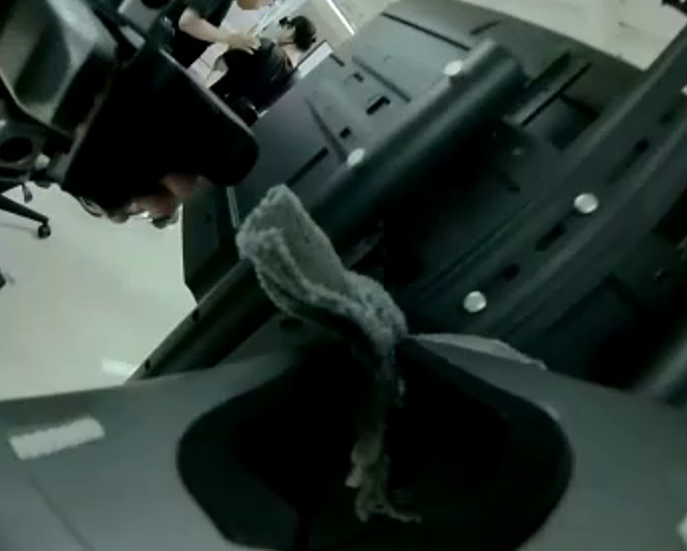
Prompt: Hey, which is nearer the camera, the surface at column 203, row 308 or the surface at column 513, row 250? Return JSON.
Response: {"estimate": "surface at column 513, row 250"}

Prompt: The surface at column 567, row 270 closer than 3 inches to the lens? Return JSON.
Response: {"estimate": false}

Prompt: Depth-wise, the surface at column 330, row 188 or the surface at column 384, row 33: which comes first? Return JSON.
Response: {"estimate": "surface at column 330, row 188"}

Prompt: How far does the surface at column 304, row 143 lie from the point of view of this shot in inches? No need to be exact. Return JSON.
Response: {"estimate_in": 18}

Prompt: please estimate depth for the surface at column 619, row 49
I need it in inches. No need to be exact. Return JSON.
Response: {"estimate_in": 39}

